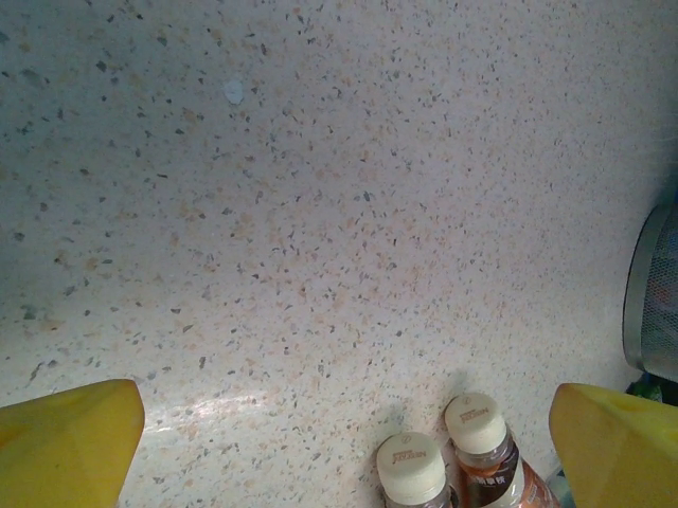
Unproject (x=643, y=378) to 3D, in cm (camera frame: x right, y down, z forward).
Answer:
(41.4, 17.0, 55.4)

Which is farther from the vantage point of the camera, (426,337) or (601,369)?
(601,369)

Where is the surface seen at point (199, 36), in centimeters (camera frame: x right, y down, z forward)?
(-4.4, -6.9, 13.0)

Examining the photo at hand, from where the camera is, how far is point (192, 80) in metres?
0.13

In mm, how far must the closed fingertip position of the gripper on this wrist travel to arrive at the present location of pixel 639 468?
55

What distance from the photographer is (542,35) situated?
0.883 feet

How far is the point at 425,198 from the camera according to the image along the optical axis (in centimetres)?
21.2

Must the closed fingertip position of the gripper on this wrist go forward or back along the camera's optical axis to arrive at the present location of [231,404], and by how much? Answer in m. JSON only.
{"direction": "forward", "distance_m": 0.060}

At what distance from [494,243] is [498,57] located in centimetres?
11.1

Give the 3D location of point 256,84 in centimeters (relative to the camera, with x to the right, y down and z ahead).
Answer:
(-2.9, -5.9, 14.4)

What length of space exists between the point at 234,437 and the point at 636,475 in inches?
5.12

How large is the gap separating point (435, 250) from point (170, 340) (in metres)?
0.14

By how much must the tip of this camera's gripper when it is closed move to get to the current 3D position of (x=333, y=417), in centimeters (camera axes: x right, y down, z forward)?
(-0.4, 4.1, 9.6)

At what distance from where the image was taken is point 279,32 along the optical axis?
0.15 metres

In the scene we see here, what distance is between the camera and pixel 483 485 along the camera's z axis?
0.765 ft

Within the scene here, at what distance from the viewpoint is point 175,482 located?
0.468 ft

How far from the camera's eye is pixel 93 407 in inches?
3.04

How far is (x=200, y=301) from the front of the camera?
0.14 meters

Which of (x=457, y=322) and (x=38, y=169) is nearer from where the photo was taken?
(x=38, y=169)

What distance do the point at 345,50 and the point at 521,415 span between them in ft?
0.97

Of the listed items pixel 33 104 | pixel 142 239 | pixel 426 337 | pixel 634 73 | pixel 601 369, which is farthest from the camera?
pixel 601 369

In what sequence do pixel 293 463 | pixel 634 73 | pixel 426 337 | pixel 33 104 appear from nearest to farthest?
pixel 33 104, pixel 293 463, pixel 426 337, pixel 634 73

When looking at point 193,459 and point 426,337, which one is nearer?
point 193,459

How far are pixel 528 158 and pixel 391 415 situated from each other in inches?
7.46

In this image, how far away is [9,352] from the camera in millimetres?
108

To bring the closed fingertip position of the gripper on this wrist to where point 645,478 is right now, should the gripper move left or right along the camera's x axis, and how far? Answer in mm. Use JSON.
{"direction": "right", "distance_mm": 48}

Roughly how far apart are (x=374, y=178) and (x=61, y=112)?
0.12 metres
